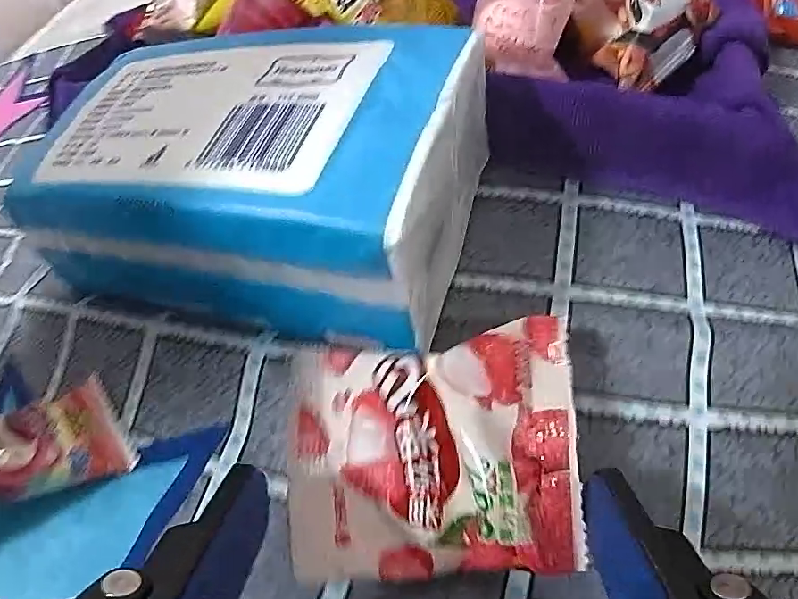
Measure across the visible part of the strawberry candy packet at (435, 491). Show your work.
Real span ≈ 5.0 cm
Edges: (428, 356), (440, 575)
Apparent span = sqrt((440 - 428)^2 + (575 - 356)^2) = 219 px
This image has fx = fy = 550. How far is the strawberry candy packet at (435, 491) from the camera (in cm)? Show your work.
Depth = focal length * real span / apparent span = 550 * 5.0 / 219 = 12.6 cm
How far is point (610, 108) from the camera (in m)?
0.158
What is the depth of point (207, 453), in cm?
14.7
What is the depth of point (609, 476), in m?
0.103
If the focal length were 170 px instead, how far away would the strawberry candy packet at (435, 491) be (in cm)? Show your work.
Depth = focal length * real span / apparent span = 170 * 5.0 / 219 = 3.9 cm
